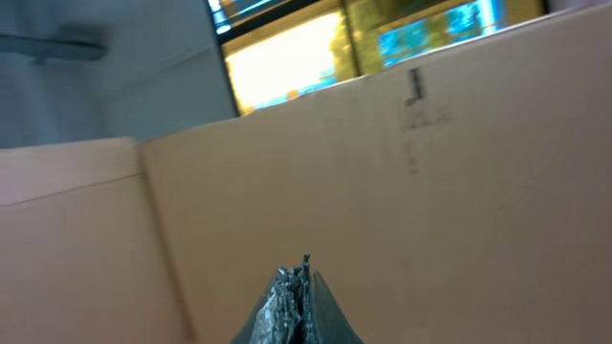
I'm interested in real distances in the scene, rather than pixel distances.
How far off is point column 515, row 87 from point column 165, row 281? Roughly is fine. Write numbers in words. Answer: one hundred twenty-four centimetres
Ranking point column 515, row 87 and point column 108, row 156 by distance from the camera, which comes out farther? Answer: point column 108, row 156
depth from camera for point column 206, row 52
Roughly is fine. Write numbers in words. Answer: two hundred eighty-eight centimetres
i need the depth for point column 507, row 325
Roughly is fine. Write numbers in words. Answer: sixty-eight centimetres
which one is more distant point column 165, row 281 or point column 305, row 239 Answer: point column 165, row 281
At what distance from the camera does point column 345, row 134 appear? Roughly is fine. Write numbers in words. Answer: seventy-five centimetres
